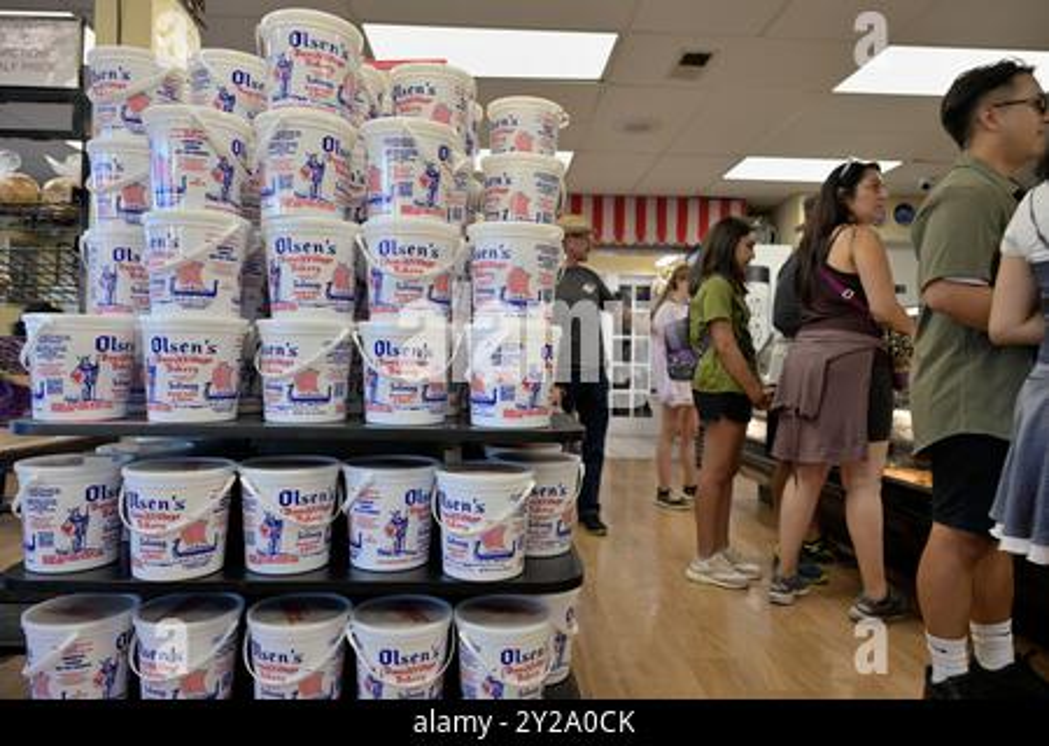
(1) Can you tell me whether the woman with long dark hair located at (840, 381) or the recessed ceiling light located at (497, 50) is closer to the camera?
Solution: The woman with long dark hair.
(2) How far does the woman with long dark hair located at (840, 381) extend at its longest?
Solution: 1.45m.
(3) Give the 3D distance separating the recessed ceiling light located at (497, 50) and the girl wearing backpack located at (674, 390).
Solution: 2.06m.
(4) how long the recessed ceiling light located at (497, 50) is?
Solution: 1.24m.
